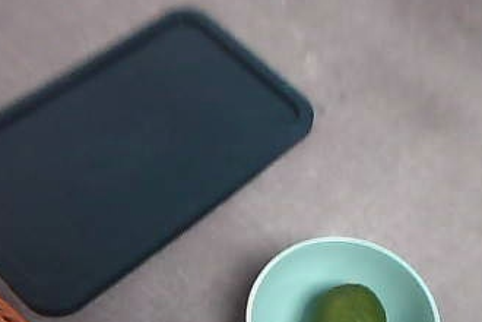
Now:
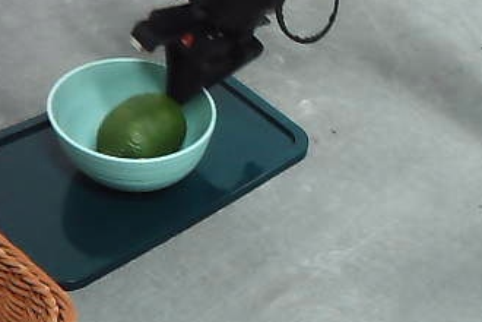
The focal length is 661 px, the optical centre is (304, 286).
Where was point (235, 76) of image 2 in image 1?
[233, 28]
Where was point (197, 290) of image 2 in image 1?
[196, 308]
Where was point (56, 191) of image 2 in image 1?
[42, 196]
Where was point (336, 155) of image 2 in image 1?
[344, 129]
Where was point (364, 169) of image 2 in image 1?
[374, 143]
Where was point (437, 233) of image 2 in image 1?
[452, 221]
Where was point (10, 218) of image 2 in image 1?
out of view
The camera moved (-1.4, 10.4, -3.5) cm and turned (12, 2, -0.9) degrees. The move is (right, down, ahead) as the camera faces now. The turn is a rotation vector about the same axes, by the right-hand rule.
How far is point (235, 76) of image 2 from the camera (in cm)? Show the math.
Match in image 1: (233, 28)
Lens distortion: small
Without the rotation = (233, 28) rotated by (-12, -2, 0.9) degrees = (217, 176)
Parallax in y = 176 - 76 = 100 px
Pixels from centre = 176 - 286 = -110 px
Depth = (focal length · move down - pixels from centre · move ahead) / parallax = (661 · 10.4 - (-110) · (-3.5)) / 100 = (6874.4 - 385) / 100 = 6489.4 / 100 = 64.9 cm
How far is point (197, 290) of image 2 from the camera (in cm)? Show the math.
Match in image 1: (196, 308)
Lens distortion: small
Without the rotation = (196, 308) rotated by (-12, -2, 0.9) degrees = (167, 448)
Parallax in y = 448 - 290 = 158 px
Pixels from centre = 448 - 286 = 162 px
Depth = (focal length · move down - pixels from centre · move ahead) / parallax = (661 · 10.4 - 162 · (-3.5)) / 158 = (6874.4 - (-567)) / 158 = 7441.4 / 158 = 47.1 cm
